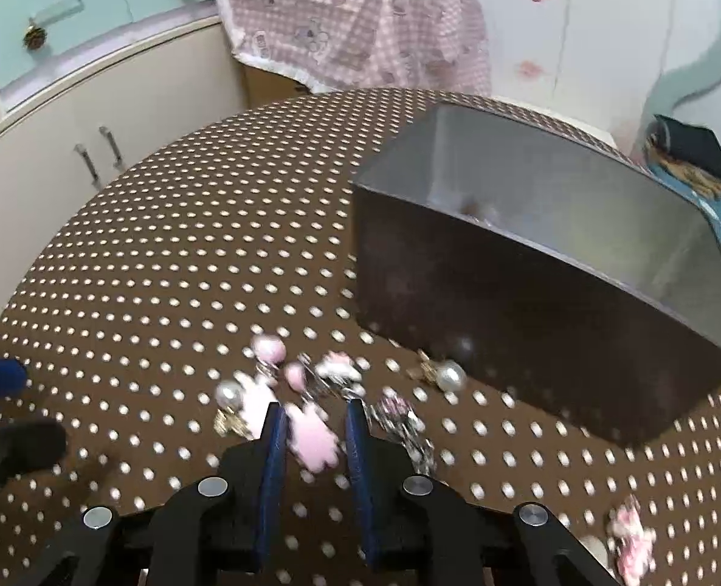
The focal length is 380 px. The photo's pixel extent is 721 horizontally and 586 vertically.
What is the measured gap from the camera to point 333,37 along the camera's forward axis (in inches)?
27.42

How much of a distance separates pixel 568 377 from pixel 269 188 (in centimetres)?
20.1

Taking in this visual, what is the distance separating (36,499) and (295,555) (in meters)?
0.12

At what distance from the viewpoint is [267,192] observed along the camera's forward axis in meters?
0.23

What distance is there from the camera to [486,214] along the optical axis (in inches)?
7.68

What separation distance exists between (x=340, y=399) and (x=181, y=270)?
11.3cm

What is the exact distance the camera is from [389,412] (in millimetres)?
133

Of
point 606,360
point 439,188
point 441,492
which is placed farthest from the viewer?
point 439,188

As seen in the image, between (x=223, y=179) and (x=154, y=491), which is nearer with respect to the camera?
(x=154, y=491)

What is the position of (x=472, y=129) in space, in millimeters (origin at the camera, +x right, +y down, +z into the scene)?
(56, -79, 165)

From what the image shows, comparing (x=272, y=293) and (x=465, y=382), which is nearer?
(x=465, y=382)

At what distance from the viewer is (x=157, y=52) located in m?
0.64

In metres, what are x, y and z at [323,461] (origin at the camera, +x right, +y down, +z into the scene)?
(-0.012, 0.058, 0.120)

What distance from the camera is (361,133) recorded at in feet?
0.94

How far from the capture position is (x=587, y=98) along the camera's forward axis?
1134 millimetres

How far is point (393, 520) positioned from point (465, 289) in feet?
0.23

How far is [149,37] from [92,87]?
10.61 inches

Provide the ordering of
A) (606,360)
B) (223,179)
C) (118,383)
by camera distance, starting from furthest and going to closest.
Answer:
(223,179), (118,383), (606,360)

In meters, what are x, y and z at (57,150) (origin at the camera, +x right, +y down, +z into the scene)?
(-0.570, -0.299, 0.515)

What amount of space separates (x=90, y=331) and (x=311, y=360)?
0.393ft

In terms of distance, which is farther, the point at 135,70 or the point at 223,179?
the point at 135,70

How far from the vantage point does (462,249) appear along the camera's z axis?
0.343 feet

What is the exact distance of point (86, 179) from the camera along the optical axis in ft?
1.97
